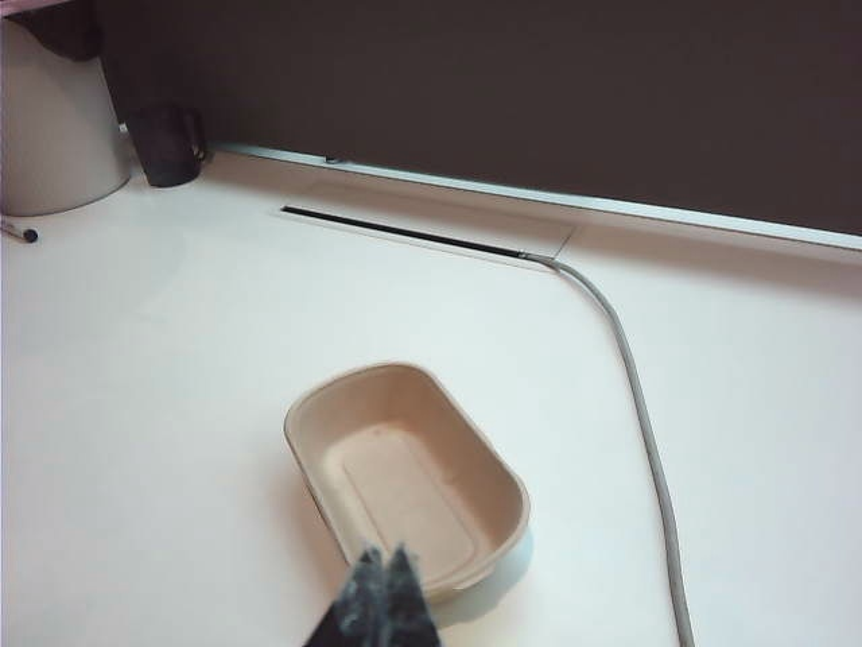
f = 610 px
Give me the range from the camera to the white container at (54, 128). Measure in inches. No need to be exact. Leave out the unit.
31
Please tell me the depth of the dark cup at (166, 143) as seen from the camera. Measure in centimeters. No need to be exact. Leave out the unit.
86
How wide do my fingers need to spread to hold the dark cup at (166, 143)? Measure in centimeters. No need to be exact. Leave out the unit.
9
